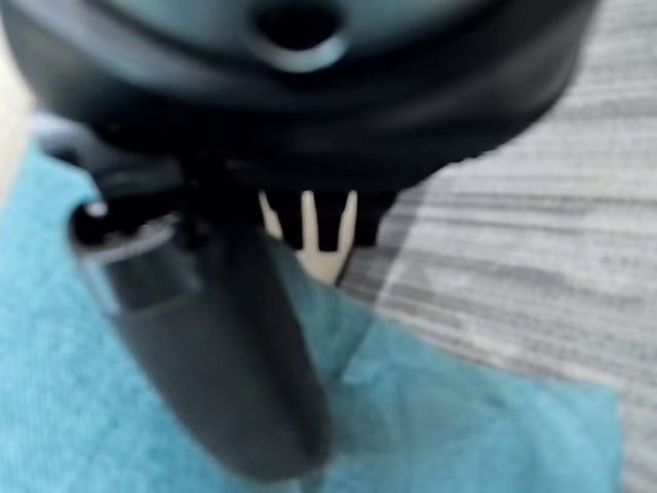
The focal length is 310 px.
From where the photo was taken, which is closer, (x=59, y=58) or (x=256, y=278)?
(x=59, y=58)

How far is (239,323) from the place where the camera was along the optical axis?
6.1 centimetres

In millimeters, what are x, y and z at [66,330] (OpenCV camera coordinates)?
(-81, 23, 96)

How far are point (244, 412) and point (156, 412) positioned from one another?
0.04 m

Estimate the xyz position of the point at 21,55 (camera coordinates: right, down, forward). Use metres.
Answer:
(-0.044, -0.029, 0.043)

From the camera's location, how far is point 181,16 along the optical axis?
0.123 feet

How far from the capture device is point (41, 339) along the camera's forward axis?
0.306 feet

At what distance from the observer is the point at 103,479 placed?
0.09 meters

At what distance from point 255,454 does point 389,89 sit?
85mm

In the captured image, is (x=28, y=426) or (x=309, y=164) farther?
(x=28, y=426)

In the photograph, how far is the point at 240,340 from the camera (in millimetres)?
63

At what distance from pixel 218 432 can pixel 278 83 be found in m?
0.07

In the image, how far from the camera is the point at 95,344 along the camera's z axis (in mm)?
96

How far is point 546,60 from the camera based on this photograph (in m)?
0.04

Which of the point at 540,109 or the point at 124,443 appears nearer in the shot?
the point at 540,109

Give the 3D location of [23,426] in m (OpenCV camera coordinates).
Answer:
(-0.084, 0.047, 0.084)

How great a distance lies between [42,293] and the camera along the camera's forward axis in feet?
0.32

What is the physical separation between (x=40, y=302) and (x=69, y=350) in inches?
0.71

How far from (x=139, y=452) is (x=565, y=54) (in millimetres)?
132

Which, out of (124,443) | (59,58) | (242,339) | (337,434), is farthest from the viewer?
(337,434)

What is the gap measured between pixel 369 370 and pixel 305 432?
0.07 meters

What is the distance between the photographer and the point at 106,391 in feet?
0.30

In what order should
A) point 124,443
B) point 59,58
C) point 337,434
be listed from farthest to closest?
point 337,434, point 124,443, point 59,58
